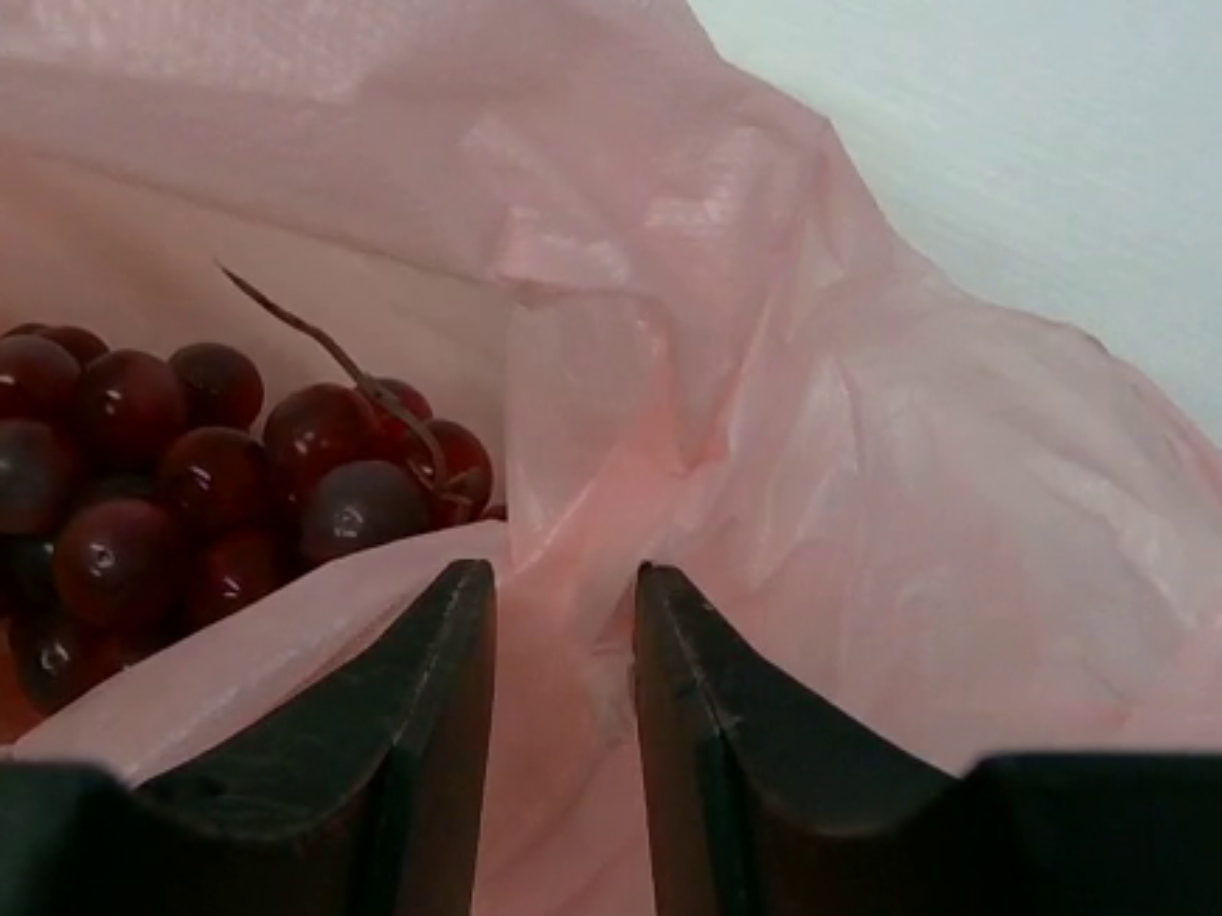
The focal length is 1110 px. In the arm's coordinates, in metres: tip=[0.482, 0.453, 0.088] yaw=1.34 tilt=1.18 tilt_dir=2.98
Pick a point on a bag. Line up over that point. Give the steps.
Bag: pixel (181, 29)
Going straight down, the gripper lands at: (560, 585)
Gap right in the picture ≈ -0.082 m
Gap up in the picture ≈ 0.120 m
Picture right, in the arm's axes = (cos(yaw), sin(yaw)) = (cos(1.34), sin(1.34)) = (0.229, 0.973)
Picture up, in the arm's axes = (-sin(yaw), cos(yaw)) = (-0.973, 0.229)
Move = gap right × picture right + gap up × picture up = -0.082 × (0.229, 0.973) + 0.120 × (-0.973, 0.229) = (-0.136, -0.052) m
Goal = tip + move = (0.482, 0.453) + (-0.136, -0.052) = (0.346, 0.401) m
Length of the move = √((-0.136)² + (-0.052)²) = 0.146 m
Already lined up (within 0.02 m)? 0.146 ≥ 0.02, so no
